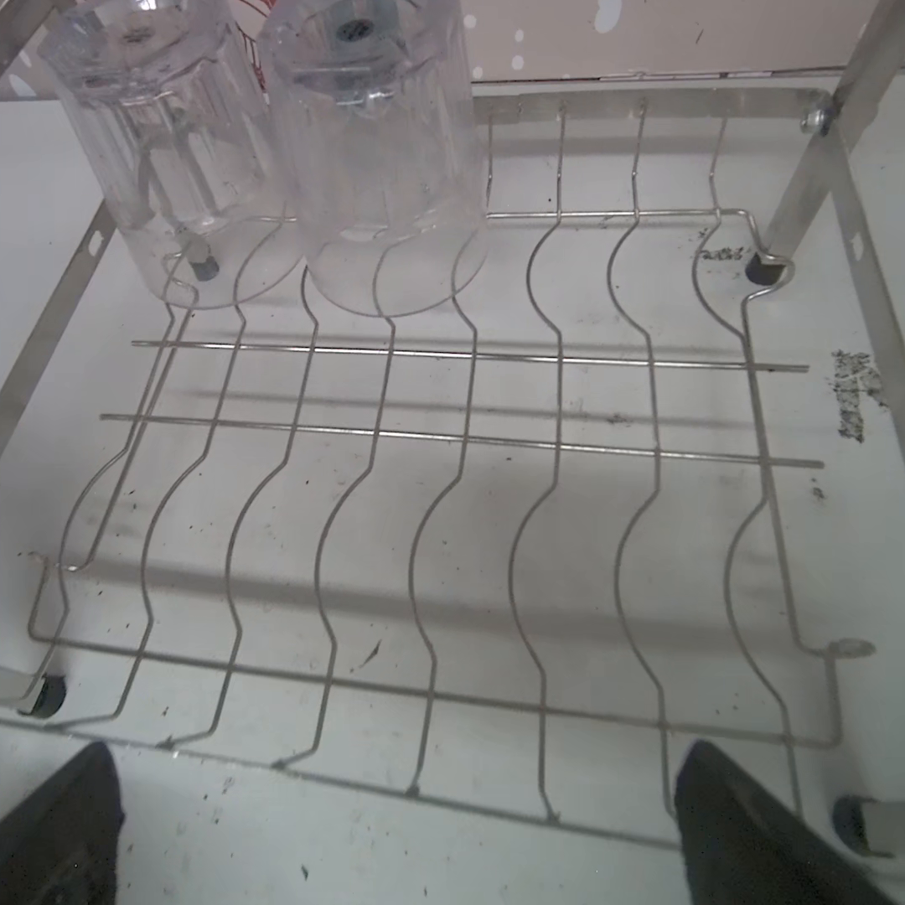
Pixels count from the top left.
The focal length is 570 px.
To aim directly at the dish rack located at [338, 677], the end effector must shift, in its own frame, down.
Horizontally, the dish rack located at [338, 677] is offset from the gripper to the left.
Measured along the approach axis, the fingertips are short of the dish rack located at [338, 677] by 4.1 inches.
